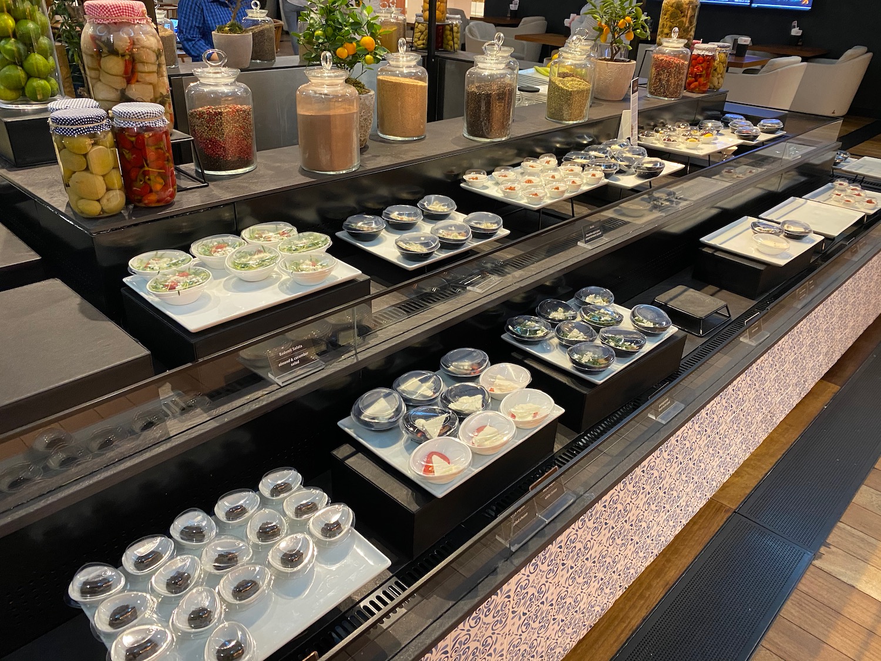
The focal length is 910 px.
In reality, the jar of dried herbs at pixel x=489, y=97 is 0.4 feet wide.
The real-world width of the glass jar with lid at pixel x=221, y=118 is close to 0.4 feet.
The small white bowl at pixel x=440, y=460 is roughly 0.4 feet across.
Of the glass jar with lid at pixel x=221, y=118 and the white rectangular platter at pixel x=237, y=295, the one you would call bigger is the white rectangular platter.
